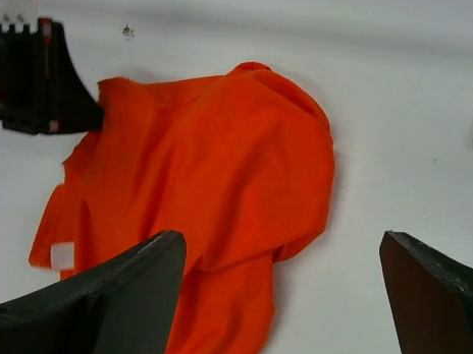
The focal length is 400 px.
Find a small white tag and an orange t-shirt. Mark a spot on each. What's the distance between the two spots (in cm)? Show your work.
Small white tag: at (61, 250), depth: about 39.0 cm
Orange t-shirt: at (221, 160), depth: about 37.2 cm
Gap across the image: about 18.2 cm
Depth gap = 39.0 - 37.2 = 1.8 cm
Straight-line distance = sqrt(gap across the image^2 + depth gap^2) = sqrt(18.2^2 + 1.8^2) = 18.3 cm
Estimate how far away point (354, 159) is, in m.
0.40
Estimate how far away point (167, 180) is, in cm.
38.2
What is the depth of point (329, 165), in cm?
36.5
